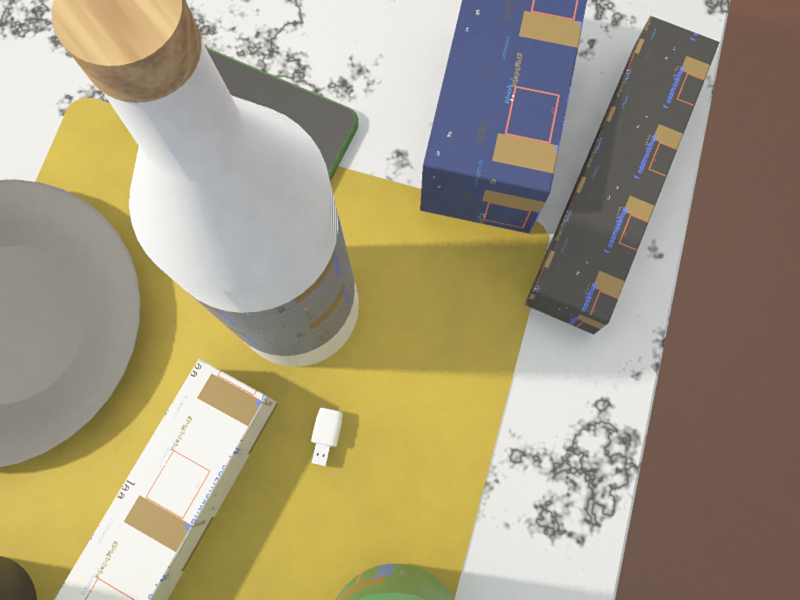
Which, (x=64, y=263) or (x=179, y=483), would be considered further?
(x=64, y=263)

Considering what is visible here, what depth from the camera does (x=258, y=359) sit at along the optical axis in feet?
1.499

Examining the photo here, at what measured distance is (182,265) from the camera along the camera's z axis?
0.267 m

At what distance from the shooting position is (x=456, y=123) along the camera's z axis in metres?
0.416

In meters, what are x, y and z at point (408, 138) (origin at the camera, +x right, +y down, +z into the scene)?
(0.006, -0.106, 0.492)

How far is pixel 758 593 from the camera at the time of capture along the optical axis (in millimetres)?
1201

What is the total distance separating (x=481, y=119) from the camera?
0.416m

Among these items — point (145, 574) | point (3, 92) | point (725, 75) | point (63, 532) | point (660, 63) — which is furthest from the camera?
point (725, 75)

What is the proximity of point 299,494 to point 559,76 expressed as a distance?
28.2cm

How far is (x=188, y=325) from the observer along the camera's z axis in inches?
18.20

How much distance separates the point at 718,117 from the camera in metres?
1.398

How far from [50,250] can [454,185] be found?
0.255 m

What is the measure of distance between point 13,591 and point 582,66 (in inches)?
18.39

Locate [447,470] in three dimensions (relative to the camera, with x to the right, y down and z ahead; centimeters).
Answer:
(2.8, 10.0, 44.1)

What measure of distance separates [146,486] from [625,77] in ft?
1.202

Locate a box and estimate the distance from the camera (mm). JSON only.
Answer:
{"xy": [622, 177], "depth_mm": 445}

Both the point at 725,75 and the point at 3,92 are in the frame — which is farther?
the point at 725,75

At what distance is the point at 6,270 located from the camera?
467 mm
